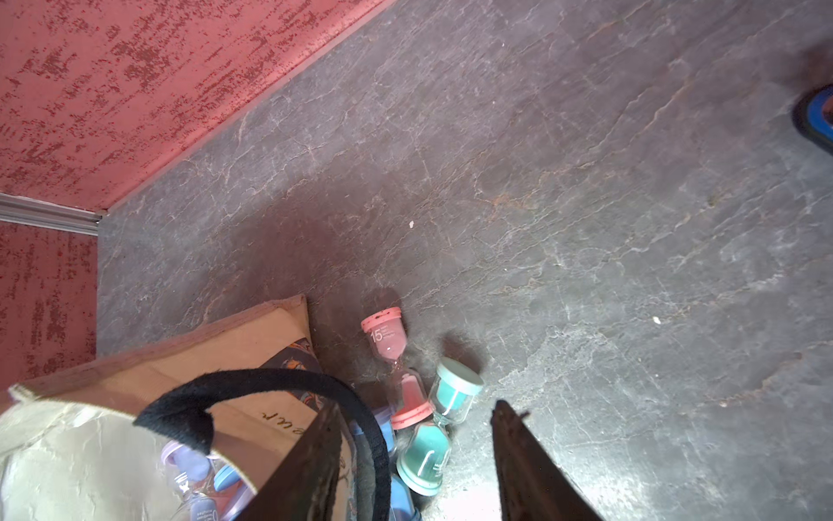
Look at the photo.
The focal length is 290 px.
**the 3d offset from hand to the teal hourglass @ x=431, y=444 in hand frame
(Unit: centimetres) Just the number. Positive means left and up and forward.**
[-1.7, -17.7, 10.6]

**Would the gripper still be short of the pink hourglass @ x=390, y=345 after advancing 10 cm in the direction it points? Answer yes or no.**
Yes.

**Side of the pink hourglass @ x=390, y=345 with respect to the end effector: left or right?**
left

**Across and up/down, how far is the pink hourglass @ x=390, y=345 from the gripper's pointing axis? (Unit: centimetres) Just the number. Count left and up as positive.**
[2.2, -11.2]

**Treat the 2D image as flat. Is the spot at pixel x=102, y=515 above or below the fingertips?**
Below.

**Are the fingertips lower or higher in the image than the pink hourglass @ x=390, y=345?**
Lower.

